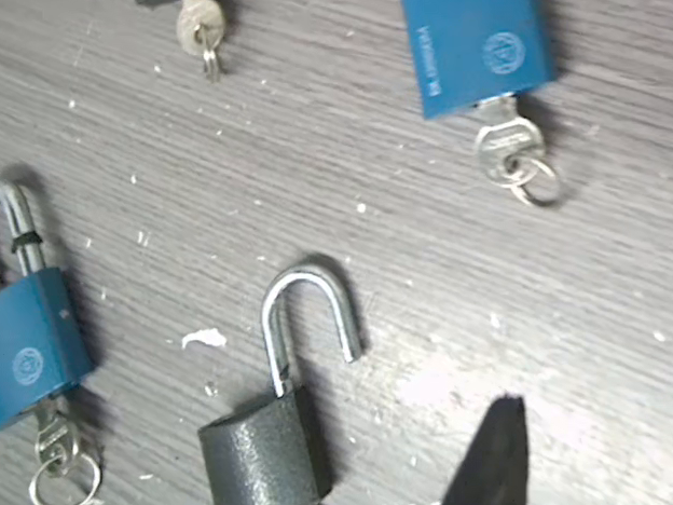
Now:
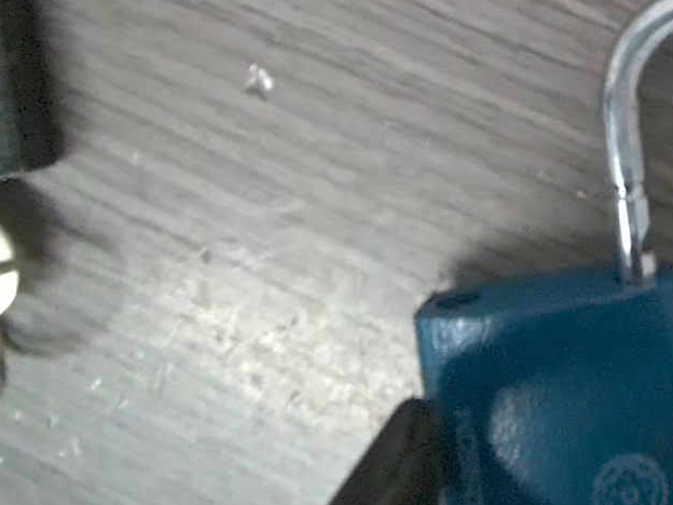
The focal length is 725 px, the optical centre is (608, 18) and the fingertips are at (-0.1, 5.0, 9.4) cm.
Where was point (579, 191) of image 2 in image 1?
out of view
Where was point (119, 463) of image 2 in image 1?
[274, 122]
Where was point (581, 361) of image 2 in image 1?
out of view
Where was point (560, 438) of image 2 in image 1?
[465, 28]
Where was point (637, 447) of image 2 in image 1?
[506, 29]
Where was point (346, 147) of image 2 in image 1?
out of view
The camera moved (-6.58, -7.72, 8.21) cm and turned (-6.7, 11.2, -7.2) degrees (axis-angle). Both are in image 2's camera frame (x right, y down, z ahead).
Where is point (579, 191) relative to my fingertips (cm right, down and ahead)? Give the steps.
In image 1: out of view, so can't triangulate
Depth ≈ 11.0 cm
Right of the camera = (x - centre x) · depth / focal length = (579 - 608) · 11.0 / 725 = -0.4 cm
Down from the camera = (y - centre y) · depth / focal length = (191 - 18) · 11.0 / 725 = 2.6 cm
Offset = (right, down, depth) - fingertips = (-0.4, 2.6, 11.0) - (-0.1, 5.0, 9.4) = (-0.3, -2.4, 1.6) cm
Is that point where the fingertips would close? no
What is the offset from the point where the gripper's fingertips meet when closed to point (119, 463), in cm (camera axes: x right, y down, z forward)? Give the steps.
In image 1: (274, 122)
Lens distortion: small
With the camera's turn undone = (274, 122) rotated by (6.7, -11.2, 7.2) degrees = (79, -13)
Disparity in y = -13 - 463 = -476 px
Pixels from centre = -13 - 18 = -31 px
Depth = (focal length · move down - pixels from centre · move ahead) / disparity = (725 · (-7.72) - (-31) · 8.21) / (-476) = (-5597 - (-254.51)) / (-476) = -5342.49 / (-476) = 11.2 cm
Right of the camera ≈ -7.5 cm
Down from the camera ≈ 6.4 cm
Offset = (right, down, depth) - fingertips = (-7.5, 6.4, 11.2) - (-0.1, 5.0, 9.4) = (-7.4, 1.4, 1.8) cm
Is that point where the fingertips would close? no
